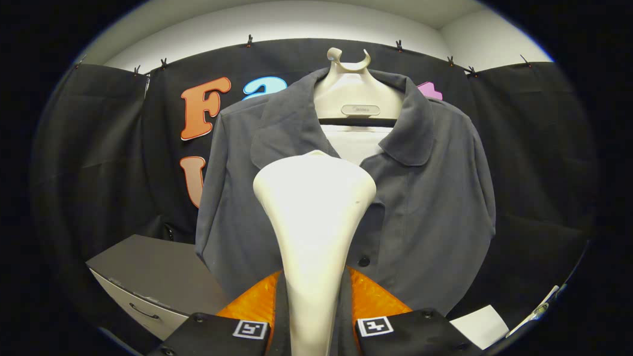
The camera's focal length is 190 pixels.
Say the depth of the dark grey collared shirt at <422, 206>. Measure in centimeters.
About 21.8 centimeters.
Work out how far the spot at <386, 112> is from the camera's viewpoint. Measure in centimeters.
About 22.8 centimeters.
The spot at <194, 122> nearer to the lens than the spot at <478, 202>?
No.
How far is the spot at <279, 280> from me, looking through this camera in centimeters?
About 11.8 centimeters.
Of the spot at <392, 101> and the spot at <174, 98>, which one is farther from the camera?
The spot at <174, 98>.
